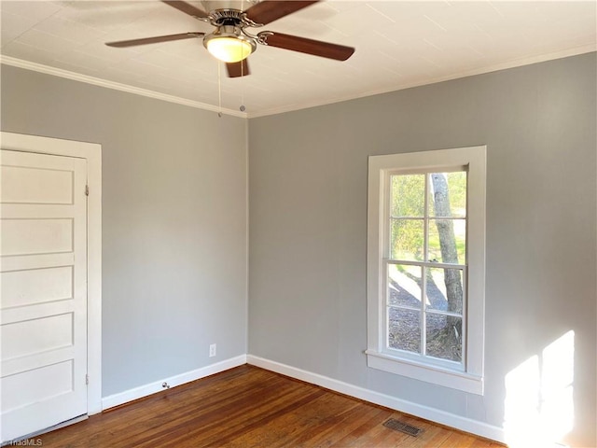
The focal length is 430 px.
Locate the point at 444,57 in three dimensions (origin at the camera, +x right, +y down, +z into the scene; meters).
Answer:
(0.91, -1.04, 2.68)

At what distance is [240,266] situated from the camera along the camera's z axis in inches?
167

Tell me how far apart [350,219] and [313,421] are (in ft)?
5.14

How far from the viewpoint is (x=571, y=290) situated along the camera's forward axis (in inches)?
102

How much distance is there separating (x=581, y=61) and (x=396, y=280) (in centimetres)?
186

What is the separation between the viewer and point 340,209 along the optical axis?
11.9 ft

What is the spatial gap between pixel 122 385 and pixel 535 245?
3.15 metres

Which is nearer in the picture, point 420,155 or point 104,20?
point 104,20

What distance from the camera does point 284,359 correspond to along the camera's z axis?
403cm

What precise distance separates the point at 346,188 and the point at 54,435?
2.76m

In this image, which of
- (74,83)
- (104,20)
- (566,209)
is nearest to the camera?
(104,20)

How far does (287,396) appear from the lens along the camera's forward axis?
11.7 ft

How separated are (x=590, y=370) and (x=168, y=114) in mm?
3500

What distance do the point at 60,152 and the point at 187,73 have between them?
104cm

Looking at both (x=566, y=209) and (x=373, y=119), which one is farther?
(x=373, y=119)

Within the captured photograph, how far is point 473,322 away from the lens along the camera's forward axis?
9.59ft

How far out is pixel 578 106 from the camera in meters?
2.55

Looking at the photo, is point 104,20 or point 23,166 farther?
point 23,166

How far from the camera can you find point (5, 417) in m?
2.77

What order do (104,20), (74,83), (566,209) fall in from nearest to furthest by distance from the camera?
(104,20), (566,209), (74,83)

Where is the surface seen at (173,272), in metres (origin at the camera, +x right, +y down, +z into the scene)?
(-1.07, 0.41, 3.68)

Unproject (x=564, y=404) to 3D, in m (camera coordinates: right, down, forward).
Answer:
(1.61, 1.09, 2.61)

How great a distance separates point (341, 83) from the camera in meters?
3.21
